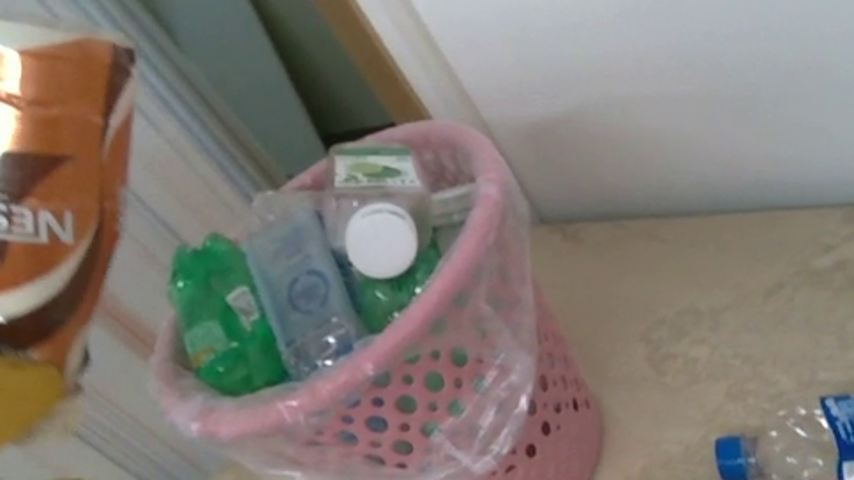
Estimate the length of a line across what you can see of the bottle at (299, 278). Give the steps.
Physical span ≈ 5.4 cm
Opposite edges: (259, 295), (336, 264)
Apparent span = √((336 − 259)² + (295 − 264)²) = 83 px
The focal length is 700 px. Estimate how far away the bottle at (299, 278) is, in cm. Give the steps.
Distance = focal length × physical span ÷ apparent span = 700 × 5.4 ÷ 83 = 45.5 cm
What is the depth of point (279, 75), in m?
3.073
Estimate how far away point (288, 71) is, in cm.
318.2
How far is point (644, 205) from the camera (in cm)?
73.1
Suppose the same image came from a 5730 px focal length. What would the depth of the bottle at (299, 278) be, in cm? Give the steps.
Distance = focal length × physical span ÷ apparent span = 5730 × 5.4 ÷ 83 = 372.8 cm
